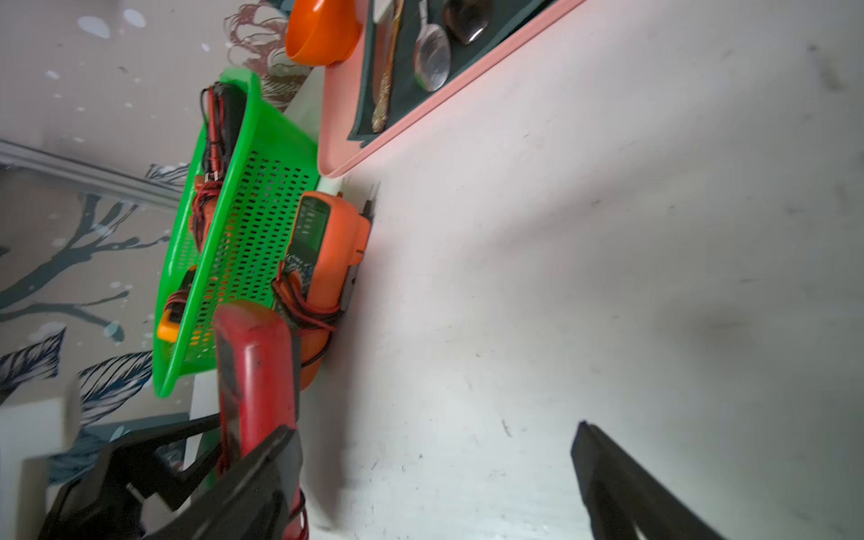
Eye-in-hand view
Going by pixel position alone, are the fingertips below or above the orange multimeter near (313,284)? below
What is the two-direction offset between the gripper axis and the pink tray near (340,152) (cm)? 11.1 left and 4.1 up
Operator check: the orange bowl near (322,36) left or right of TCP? left
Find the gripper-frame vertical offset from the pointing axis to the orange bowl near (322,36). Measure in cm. 15.0 up
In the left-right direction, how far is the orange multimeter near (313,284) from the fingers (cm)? 10.5 left
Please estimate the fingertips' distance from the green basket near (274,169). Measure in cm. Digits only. 33.8
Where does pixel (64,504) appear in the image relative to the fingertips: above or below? below
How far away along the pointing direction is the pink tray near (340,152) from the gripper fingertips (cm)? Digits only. 30.7
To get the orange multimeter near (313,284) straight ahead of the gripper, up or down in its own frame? down
